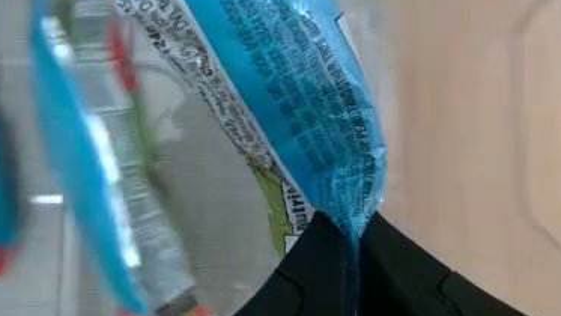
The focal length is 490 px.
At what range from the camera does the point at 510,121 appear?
0.216 m

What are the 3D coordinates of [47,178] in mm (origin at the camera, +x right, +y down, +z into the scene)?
(-87, 7, 184)

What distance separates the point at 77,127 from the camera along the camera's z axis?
0.547ft

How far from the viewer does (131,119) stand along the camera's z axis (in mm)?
187

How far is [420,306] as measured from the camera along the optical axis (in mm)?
65

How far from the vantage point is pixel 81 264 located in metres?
0.186

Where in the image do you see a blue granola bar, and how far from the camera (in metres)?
(259, 60), 0.088 metres

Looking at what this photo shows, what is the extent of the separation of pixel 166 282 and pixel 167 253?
1.0 cm

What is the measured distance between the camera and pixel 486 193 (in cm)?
21.4

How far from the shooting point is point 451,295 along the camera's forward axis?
6.7 cm

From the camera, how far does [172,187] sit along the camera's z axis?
0.192 m

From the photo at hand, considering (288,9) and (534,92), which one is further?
(534,92)

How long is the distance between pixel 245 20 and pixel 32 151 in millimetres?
131

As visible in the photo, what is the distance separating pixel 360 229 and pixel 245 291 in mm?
115

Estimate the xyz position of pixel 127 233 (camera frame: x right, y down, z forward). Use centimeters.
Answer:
(-5.3, 2.6, 17.0)

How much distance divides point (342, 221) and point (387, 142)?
0.381 feet

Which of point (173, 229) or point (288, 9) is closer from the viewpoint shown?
point (288, 9)

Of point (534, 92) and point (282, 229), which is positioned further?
point (534, 92)
